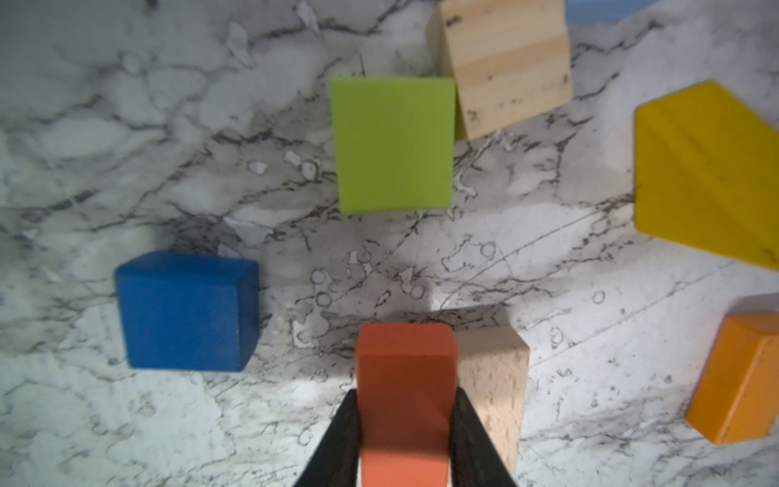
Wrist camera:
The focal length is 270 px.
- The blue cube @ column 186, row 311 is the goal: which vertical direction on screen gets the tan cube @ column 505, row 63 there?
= down
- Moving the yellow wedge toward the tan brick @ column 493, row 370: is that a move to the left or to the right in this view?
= left
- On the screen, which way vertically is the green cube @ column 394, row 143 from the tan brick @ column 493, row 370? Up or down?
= up
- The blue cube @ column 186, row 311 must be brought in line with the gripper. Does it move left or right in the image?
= right
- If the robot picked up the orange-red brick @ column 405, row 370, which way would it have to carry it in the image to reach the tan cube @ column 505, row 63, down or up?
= up
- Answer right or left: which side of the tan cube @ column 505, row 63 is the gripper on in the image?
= left
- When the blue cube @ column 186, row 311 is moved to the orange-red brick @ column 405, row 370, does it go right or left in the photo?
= right
